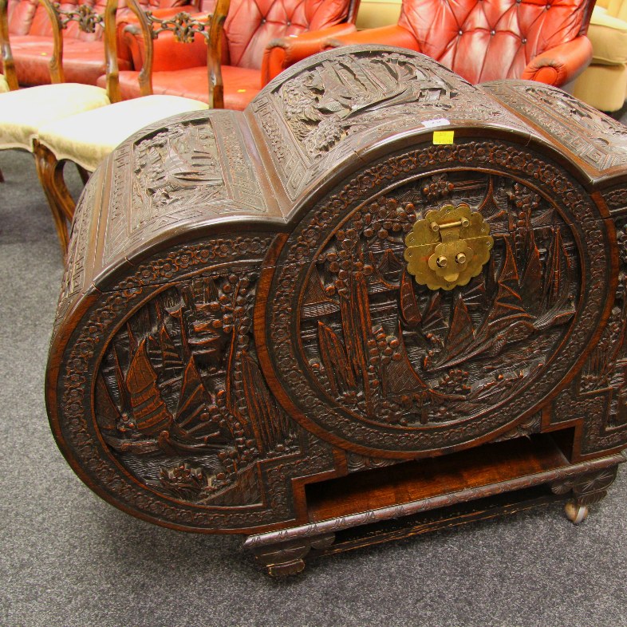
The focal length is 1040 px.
<question>Looking at the picture, what's the actual width of the circular carved panel @ [418, 331]? I need it in metres. Round it.</question>
<answer>0.5 m</answer>
<question>how long is the wooden plinth base actually, not in the image
[A] 0.1 m
[B] 0.6 m
[C] 0.3 m</question>
<answer>[B] 0.6 m</answer>
<question>Depth estimate for the brass lock plate, please.
[A] 1.4 m
[B] 2.8 m</question>
<answer>[A] 1.4 m</answer>
<question>is the brass lock plate over 0.27 m wide
[A] No
[B] Yes</question>
<answer>[A] No</answer>
